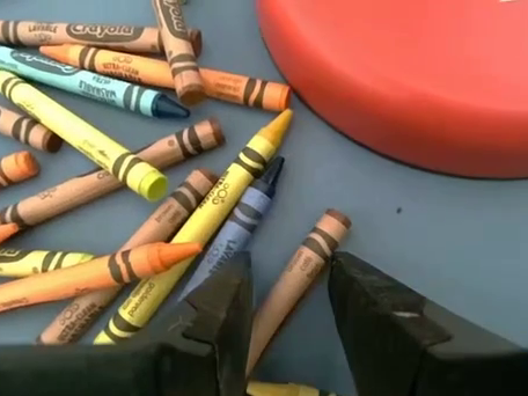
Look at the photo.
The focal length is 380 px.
What is the Euclidean distance from the gripper fingertips to the brown crayon, in cm? Tell me briefly.
0.6 cm.
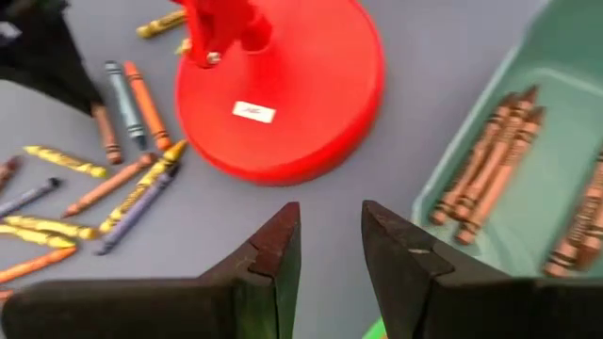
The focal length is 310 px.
What is the Euclidean distance from the gripper fingertips to the teal tray @ x=556, y=112, in cm? Tell me briefly.
16.1 cm.
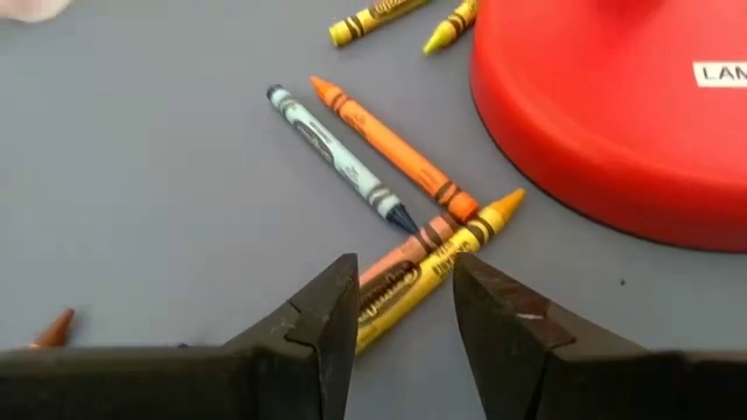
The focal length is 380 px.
What is the Euclidean distance from the gripper fingertips to the blue crayon @ x=333, y=152, in cm? Tell me briefly.
6.0 cm.
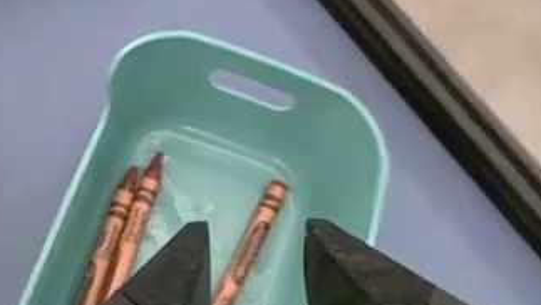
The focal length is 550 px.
What is the Euclidean distance from the gripper fingertips to the teal tray @ x=340, y=148, in cm? Tell me briefly.
11.2 cm.
